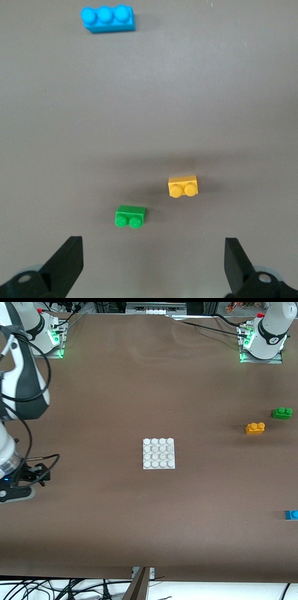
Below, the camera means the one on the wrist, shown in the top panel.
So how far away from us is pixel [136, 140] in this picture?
About 53.8 centimetres.
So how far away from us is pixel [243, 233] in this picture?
About 56.3 centimetres.
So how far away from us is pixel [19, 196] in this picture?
About 60.3 centimetres.
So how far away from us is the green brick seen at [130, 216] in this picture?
About 52.6 centimetres.
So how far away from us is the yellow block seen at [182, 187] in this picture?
About 51.6 centimetres.
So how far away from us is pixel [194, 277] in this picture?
About 60.7 centimetres.
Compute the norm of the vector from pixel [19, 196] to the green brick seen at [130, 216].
About 28.2 centimetres.
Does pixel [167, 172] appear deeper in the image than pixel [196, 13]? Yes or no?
Yes.
